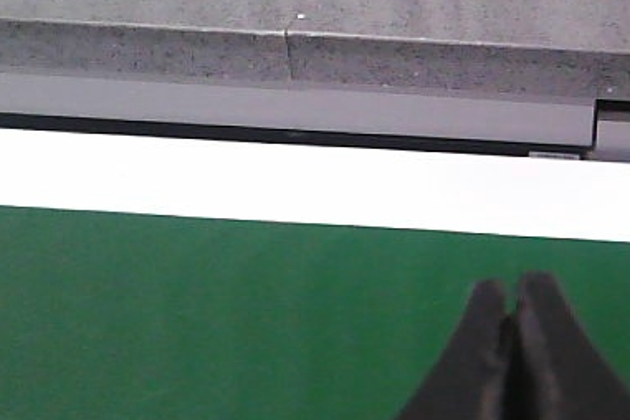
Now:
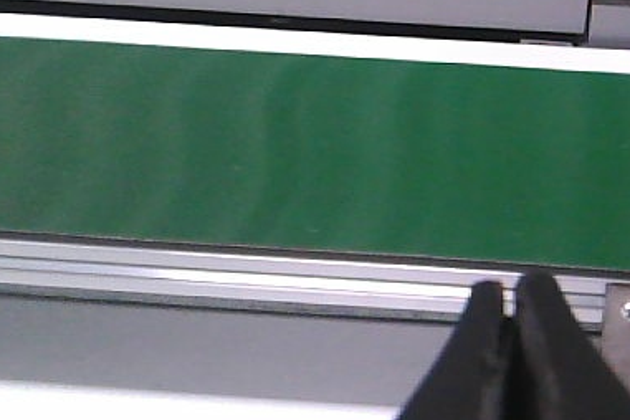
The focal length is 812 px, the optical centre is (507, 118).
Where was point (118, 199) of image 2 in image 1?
[152, 419]
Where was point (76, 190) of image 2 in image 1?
[113, 409]
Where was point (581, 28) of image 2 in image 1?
[588, 141]
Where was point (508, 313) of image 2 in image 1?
on the gripper
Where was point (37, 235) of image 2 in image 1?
out of view
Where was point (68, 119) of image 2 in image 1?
[102, 315]
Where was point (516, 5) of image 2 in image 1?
[525, 122]
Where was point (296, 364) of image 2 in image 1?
out of view
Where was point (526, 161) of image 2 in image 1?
hidden
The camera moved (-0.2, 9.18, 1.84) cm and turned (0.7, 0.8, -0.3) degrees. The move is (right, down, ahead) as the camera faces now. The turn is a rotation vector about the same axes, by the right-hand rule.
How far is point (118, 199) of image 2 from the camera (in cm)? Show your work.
Same point in image 1: (152, 419)
Lens distortion: small
With the camera's turn undone = (152, 419) rotated by (-0.7, -0.8, 0.3) degrees = (135, 430)
Parallax in y = 430 − 199 = 231 px
Pixels from centre = 430 − 118 = 312 px
Depth = (focal length × move down − pixels from centre × move ahead) / parallax = (812 × 9.18 − 312 × 1.84) / 231 = (7454.16 − 574.08) / 231 = 6880.08 / 231 = 29.8 cm
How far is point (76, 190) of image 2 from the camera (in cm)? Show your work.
Same point in image 1: (113, 409)
Lens distortion: small
With the camera's turn undone = (113, 409) rotated by (-0.7, -0.8, 0.3) degrees = (96, 420)
Parallax in y = 420 − 190 = 230 px
Pixels from centre = 420 − 118 = 302 px
Depth = (focal length × move down − pixels from centre × move ahead) / parallax = (812 × 9.18 − 302 × 1.84) / 230 = (7454.16 − 555.68) / 230 = 6898.48 / 230 = 30.0 cm
